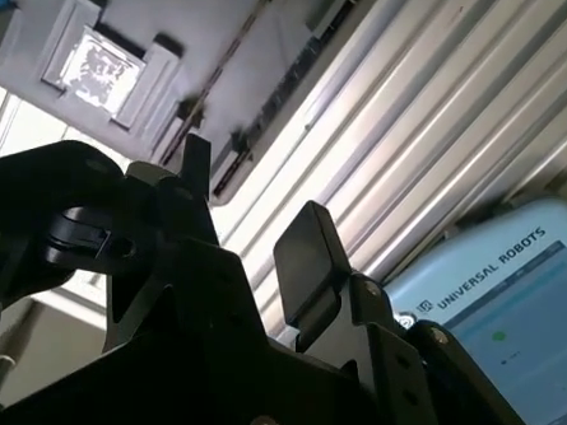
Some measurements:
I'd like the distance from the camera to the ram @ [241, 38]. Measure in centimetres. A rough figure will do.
27 centimeters.
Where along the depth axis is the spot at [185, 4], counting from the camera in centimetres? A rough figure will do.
26 centimeters.
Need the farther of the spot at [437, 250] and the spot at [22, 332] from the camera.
The spot at [22, 332].
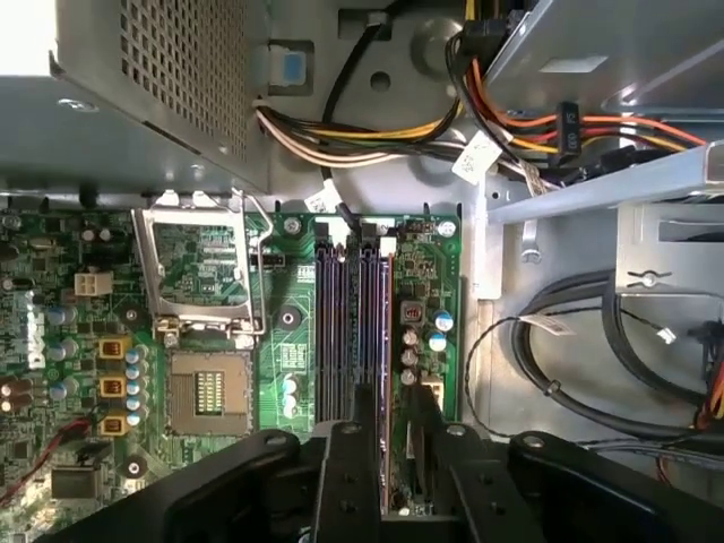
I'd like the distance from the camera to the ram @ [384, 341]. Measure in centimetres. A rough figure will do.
20 centimeters.
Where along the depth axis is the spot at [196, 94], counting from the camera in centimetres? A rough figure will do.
12 centimeters.
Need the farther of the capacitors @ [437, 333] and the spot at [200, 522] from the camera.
The capacitors @ [437, 333].
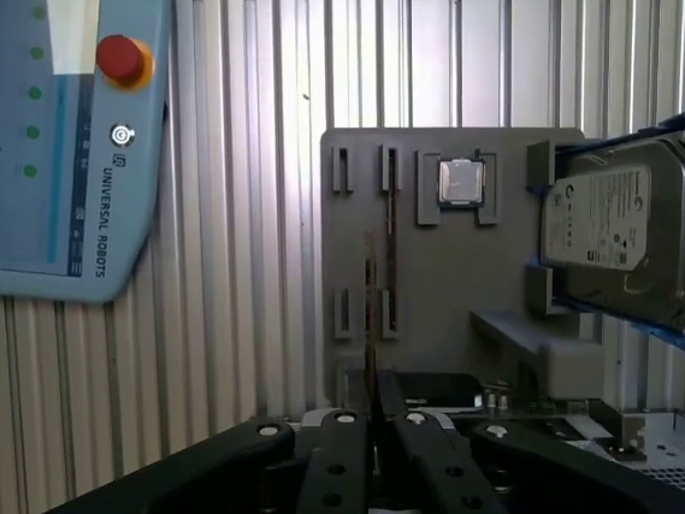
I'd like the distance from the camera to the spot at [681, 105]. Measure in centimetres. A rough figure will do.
38 centimeters.
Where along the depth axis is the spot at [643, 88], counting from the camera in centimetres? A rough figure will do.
38 centimeters.
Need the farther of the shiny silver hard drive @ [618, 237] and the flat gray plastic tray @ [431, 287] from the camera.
The flat gray plastic tray.
